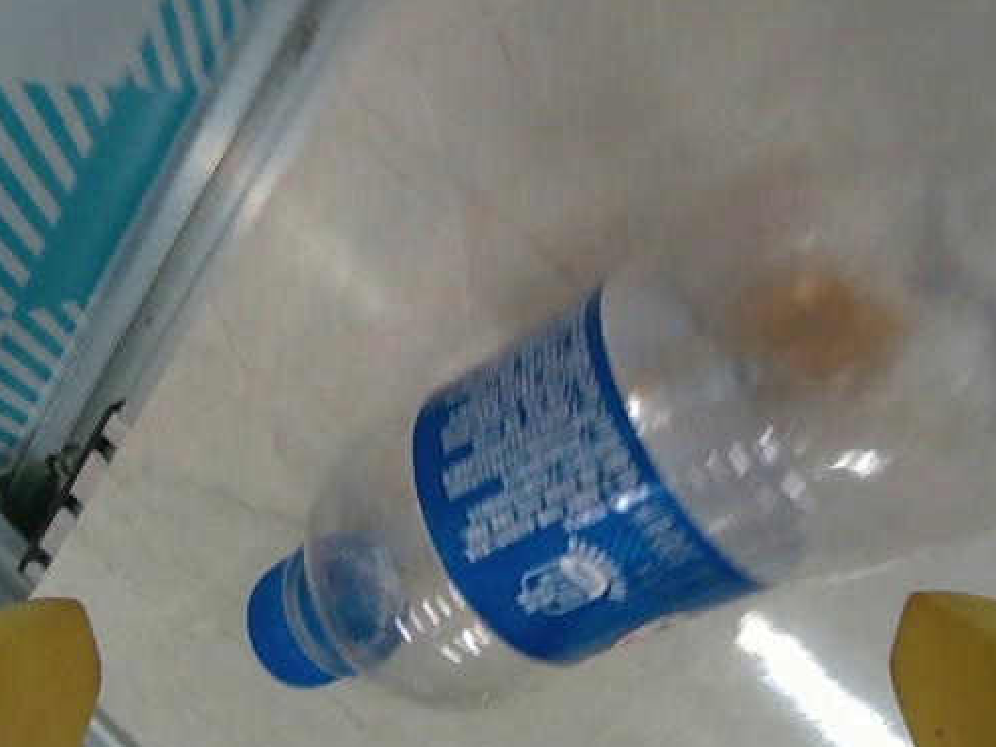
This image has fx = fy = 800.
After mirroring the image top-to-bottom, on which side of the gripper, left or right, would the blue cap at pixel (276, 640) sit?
left

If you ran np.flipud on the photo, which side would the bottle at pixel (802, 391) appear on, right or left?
right

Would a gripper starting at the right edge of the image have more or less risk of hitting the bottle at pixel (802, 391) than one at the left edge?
more

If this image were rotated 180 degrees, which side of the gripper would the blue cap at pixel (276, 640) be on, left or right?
right

